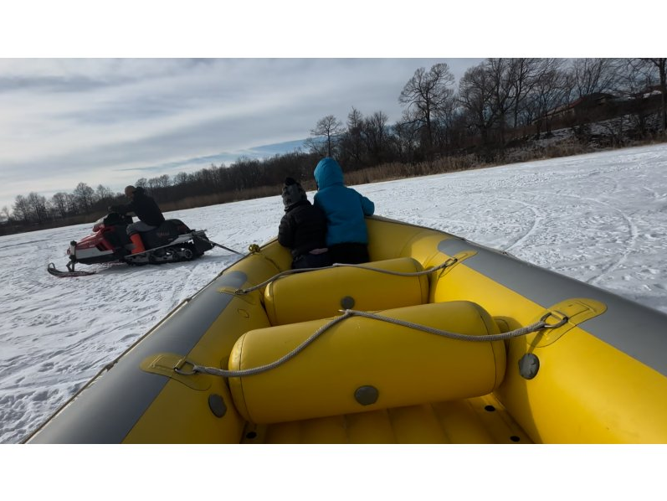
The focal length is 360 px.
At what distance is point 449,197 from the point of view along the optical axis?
9.46 meters

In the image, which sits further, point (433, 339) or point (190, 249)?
point (190, 249)

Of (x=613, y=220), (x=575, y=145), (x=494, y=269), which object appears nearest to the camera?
(x=494, y=269)

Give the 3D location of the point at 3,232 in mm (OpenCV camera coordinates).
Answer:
(-19108, -1043, 20873)

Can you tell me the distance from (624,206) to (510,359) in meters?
6.02

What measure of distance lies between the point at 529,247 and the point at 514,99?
2776 cm

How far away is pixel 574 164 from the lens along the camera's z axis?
11968mm

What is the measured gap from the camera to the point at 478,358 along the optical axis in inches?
52.9

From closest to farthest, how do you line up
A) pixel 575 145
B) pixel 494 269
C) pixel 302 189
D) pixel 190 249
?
pixel 494 269 → pixel 302 189 → pixel 190 249 → pixel 575 145

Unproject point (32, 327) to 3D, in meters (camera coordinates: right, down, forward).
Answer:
(-3.33, 0.85, 3.98)

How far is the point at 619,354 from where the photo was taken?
1.08 metres

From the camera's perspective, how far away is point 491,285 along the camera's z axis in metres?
1.78

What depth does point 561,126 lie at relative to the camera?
1003 inches

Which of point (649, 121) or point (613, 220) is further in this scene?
point (649, 121)

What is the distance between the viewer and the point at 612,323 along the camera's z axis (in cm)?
121

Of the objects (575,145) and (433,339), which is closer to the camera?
(433,339)

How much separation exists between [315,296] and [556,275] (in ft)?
3.97

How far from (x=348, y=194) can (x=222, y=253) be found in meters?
4.33

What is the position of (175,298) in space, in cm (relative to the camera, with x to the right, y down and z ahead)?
(-191, 58, 436)

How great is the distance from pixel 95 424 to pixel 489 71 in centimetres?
3190

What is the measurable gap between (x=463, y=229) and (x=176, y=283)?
4405 millimetres

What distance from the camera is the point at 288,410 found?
1351 millimetres

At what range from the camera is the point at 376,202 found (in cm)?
1095
